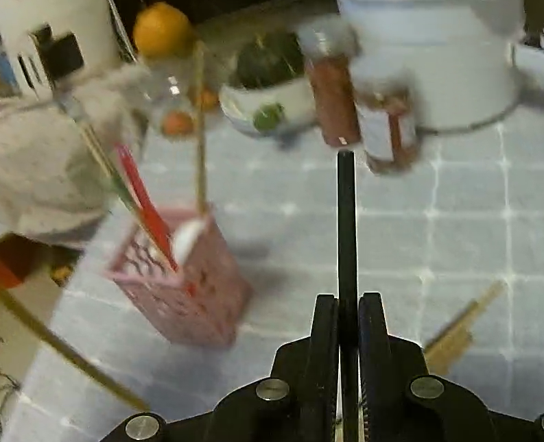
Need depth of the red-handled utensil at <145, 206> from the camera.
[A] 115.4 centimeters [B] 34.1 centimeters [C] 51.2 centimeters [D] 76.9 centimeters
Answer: B
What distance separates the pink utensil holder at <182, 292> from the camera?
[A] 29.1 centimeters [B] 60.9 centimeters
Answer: A
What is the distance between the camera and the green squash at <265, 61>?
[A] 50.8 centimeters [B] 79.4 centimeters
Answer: A
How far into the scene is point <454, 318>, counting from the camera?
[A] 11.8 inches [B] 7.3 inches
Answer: A
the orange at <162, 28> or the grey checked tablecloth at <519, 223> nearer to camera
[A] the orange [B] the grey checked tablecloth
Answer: B
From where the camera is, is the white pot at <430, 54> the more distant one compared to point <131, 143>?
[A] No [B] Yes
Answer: A
